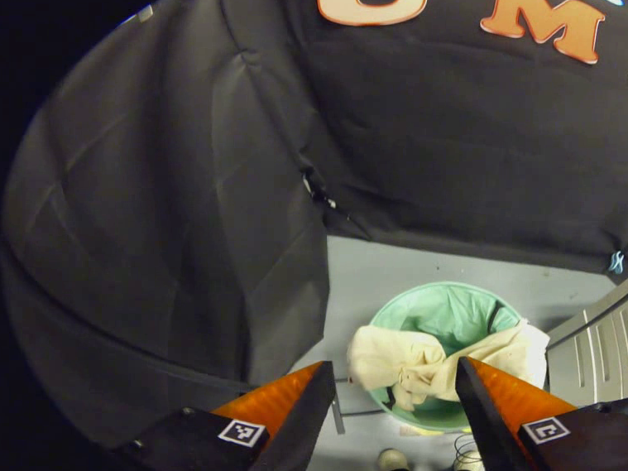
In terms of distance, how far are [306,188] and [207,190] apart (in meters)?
0.42

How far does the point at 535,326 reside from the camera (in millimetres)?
737

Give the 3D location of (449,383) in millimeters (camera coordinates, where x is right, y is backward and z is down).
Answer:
(279, -449, 384)

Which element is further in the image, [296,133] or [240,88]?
[296,133]

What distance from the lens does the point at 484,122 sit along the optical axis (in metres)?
0.57

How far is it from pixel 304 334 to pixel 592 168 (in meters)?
1.27

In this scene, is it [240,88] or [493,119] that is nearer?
[493,119]

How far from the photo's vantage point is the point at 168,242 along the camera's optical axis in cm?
59.7

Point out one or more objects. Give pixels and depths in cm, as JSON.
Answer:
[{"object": "cream garment", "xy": [434, 359], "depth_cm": 51.9}, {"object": "round green hamper", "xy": [455, 309], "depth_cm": 55.4}, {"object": "pale slatted panel", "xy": [596, 351], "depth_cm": 33.5}]

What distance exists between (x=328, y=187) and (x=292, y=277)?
16.40 inches

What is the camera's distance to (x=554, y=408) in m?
0.05

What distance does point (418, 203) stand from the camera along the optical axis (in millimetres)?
918

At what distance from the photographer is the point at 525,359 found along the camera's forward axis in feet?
1.11

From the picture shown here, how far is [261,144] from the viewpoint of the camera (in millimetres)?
810

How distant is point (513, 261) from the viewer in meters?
0.95

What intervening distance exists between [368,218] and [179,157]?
2.537ft

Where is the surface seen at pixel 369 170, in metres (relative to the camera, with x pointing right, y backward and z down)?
(0.181, -0.876, -0.258)
